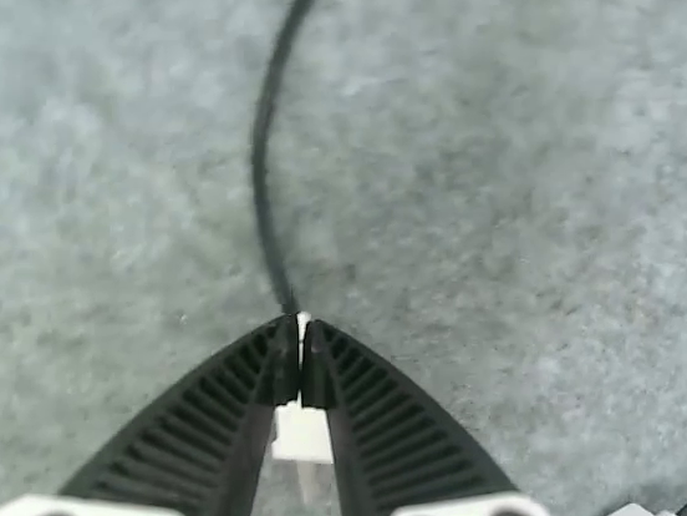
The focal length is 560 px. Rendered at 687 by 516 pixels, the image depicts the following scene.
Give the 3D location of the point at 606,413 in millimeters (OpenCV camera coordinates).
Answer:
(87, 51, 187)

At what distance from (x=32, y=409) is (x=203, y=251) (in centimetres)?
5.9

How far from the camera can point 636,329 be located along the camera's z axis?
0.184 metres

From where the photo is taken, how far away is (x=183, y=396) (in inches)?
3.91

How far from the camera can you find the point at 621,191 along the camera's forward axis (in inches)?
6.88

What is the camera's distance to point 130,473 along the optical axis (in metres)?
0.082

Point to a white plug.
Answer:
[303, 435]

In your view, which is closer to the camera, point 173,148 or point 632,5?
point 173,148

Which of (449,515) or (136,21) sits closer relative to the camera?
(449,515)

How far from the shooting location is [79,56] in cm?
13.5

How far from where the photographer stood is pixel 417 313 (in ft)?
0.545

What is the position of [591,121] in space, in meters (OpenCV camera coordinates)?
(0.075, -0.041, 0.169)

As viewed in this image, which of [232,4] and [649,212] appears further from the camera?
[649,212]

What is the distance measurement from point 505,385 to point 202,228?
104 millimetres

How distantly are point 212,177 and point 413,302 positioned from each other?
67 millimetres

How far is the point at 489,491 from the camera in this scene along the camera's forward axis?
3.20 inches

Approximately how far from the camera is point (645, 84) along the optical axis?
171mm

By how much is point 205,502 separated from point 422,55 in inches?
4.88
